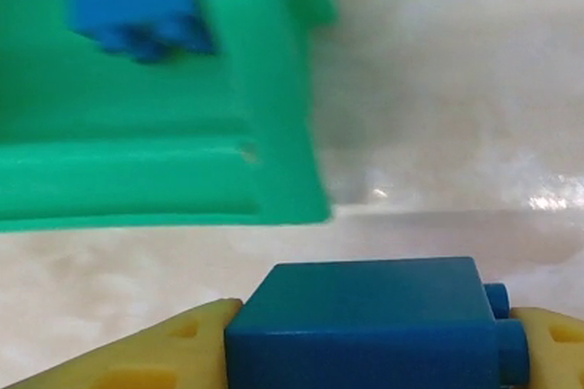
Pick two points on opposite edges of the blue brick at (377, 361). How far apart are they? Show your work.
Actual size ≈ 3.7 cm
Edges: (227, 364), (500, 359)
Size in pixels = √((500 - 227)² + (364 - 359)²) = 273 px
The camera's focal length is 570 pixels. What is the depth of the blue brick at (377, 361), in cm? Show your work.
Distance = focal length · actual size / size in pixels = 570 · 3.7 / 273 = 7.7 cm
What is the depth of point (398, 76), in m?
0.157
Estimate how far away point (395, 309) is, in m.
0.082
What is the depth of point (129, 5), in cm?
13.3
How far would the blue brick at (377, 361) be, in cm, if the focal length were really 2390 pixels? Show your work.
Distance = focal length · actual size / size in pixels = 2390 · 3.7 / 273 = 32.4 cm
